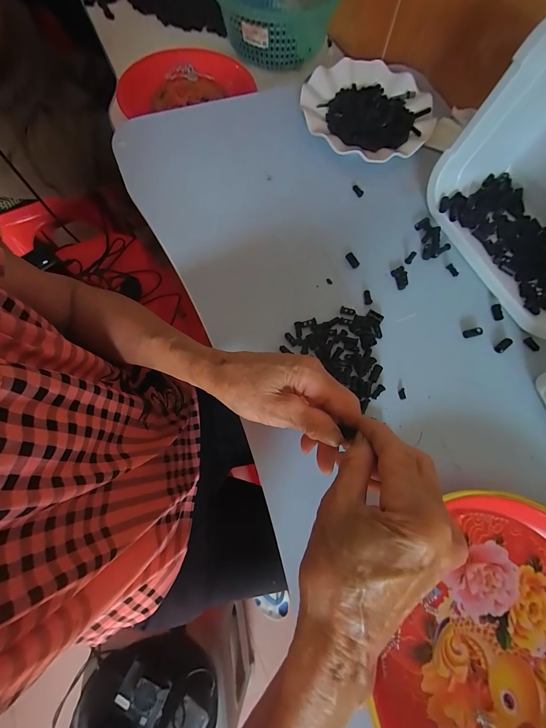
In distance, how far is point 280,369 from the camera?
20.8 centimetres

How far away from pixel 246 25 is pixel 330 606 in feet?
2.606

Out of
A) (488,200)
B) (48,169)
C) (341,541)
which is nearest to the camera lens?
(341,541)

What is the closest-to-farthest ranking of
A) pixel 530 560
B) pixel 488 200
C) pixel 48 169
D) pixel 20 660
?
pixel 20 660 < pixel 530 560 < pixel 488 200 < pixel 48 169

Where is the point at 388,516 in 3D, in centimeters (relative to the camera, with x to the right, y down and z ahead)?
(5.8, 7.6, 14.3)

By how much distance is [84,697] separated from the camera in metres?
0.511

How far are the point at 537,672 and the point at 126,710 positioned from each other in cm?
61.7

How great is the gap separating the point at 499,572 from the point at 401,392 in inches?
6.60

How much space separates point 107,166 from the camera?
673 millimetres

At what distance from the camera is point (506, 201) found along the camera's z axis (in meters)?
0.360

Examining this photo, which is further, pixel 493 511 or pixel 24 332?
pixel 493 511

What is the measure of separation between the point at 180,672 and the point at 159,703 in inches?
1.72

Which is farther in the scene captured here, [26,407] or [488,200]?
[488,200]

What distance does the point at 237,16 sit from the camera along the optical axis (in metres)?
0.505

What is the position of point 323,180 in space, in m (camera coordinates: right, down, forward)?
(0.065, -0.235, 0.369)

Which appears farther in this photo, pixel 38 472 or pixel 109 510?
pixel 109 510

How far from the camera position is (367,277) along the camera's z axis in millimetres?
338

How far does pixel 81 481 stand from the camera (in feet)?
0.697

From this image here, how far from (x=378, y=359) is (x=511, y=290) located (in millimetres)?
181

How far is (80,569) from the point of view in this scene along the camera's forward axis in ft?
0.672

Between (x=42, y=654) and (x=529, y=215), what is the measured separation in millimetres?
626

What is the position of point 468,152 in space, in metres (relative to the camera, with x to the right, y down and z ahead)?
(0.222, -0.240, 0.327)

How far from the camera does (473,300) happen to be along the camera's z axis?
0.331 metres
